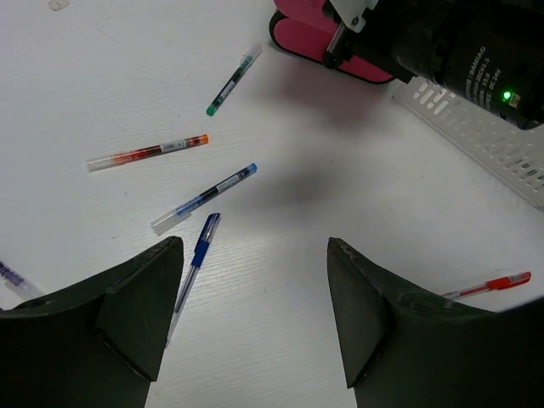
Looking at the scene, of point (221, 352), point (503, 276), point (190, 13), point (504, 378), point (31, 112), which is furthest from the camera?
point (190, 13)

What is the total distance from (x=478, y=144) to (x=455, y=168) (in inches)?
1.72

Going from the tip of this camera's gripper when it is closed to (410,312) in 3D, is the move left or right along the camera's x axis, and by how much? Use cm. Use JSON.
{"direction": "right", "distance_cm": 3.4}

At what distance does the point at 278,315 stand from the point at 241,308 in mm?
40

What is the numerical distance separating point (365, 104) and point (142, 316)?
0.463m

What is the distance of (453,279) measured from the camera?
0.407 m

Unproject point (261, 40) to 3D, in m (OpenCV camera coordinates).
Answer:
(-0.006, -0.249, 0.496)

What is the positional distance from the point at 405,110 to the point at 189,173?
33.0 centimetres

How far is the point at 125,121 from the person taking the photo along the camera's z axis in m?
0.410

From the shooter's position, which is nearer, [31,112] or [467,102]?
[31,112]

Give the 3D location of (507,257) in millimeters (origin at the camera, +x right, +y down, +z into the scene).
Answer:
(315, 66, 430)

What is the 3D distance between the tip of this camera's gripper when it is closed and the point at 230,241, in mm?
232

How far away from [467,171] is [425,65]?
1.092ft

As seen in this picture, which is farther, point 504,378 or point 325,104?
point 325,104

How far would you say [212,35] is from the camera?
0.484m

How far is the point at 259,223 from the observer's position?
1.287 ft

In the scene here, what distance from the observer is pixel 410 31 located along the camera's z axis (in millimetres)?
200

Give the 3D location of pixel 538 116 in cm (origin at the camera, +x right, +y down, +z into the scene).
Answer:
(13.8, -4.6, 16.7)

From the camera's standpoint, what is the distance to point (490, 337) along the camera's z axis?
0.044 meters

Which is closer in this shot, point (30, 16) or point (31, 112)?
point (31, 112)

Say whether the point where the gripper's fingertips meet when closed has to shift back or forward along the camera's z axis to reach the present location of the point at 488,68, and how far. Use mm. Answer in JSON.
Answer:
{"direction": "forward", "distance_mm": 20}

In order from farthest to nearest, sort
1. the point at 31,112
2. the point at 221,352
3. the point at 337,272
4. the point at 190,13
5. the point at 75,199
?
the point at 190,13 > the point at 31,112 > the point at 75,199 > the point at 221,352 > the point at 337,272

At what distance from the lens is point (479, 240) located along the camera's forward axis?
1.421ft

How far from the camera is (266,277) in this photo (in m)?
0.370

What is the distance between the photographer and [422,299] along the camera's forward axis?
7.8 cm

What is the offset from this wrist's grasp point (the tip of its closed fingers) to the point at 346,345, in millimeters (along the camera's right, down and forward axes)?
(33, 31, -35)

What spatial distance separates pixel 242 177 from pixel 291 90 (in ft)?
0.520
